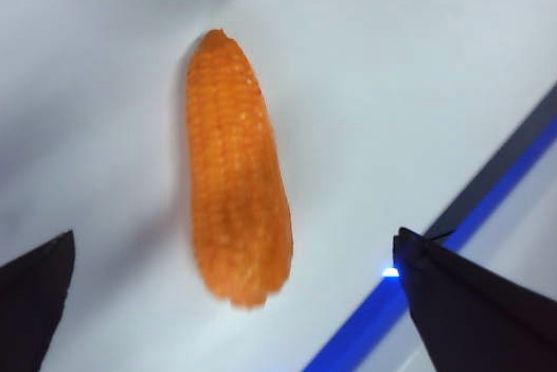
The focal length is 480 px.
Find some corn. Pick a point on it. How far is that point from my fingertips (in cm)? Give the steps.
Where the fingertips would meet: pixel (235, 246), depth ≈ 13.3 cm
Corn: pixel (243, 243), depth ≈ 21.1 cm
Forward = object depth - fingertip depth = 21.1 - 13.3 = 7.8 cm
Right of the fingertips ≈ 0.3 cm
Down from the fingertips ≈ 1.4 cm
Distance = √(forward² + right² + down²) = √(7.8² + 0.3² + 1.4²) = 7.9 cm
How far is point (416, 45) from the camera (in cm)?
29.8
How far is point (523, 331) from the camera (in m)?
0.083
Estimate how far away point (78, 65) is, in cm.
26.1
